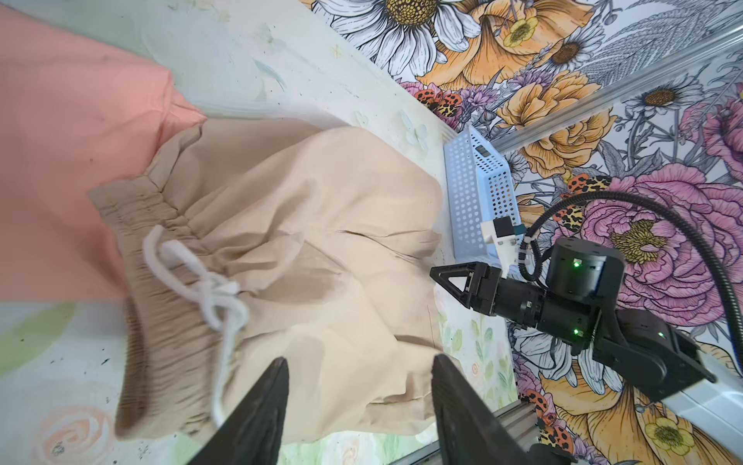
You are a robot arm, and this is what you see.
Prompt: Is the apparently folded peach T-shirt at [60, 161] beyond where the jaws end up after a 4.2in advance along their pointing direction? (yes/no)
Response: yes

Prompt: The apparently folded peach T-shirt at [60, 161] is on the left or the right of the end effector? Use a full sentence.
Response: From the hand's current position, the apparently folded peach T-shirt at [60, 161] is to the left.

